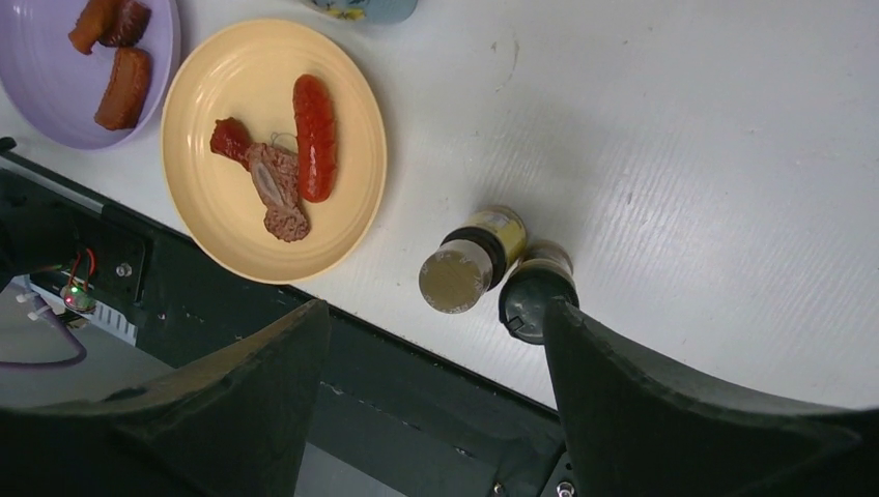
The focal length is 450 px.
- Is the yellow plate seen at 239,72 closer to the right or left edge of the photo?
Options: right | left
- left
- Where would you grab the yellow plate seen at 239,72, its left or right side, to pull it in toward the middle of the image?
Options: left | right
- right
